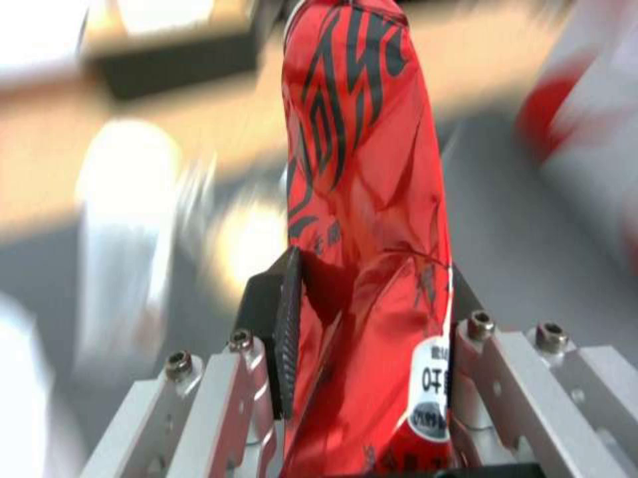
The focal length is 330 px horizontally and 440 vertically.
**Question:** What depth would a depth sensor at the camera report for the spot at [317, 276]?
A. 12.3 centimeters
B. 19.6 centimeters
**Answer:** A.

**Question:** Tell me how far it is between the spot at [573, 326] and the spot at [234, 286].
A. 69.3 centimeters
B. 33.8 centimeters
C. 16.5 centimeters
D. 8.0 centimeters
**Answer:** B.

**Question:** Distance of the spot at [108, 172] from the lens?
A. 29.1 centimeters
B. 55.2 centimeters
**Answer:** A.

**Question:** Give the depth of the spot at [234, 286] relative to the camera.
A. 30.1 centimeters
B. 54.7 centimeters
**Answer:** A.

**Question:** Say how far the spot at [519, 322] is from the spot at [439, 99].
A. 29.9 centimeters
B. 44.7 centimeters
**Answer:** A.

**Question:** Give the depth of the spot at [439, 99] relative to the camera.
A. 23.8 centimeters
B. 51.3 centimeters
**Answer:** B.

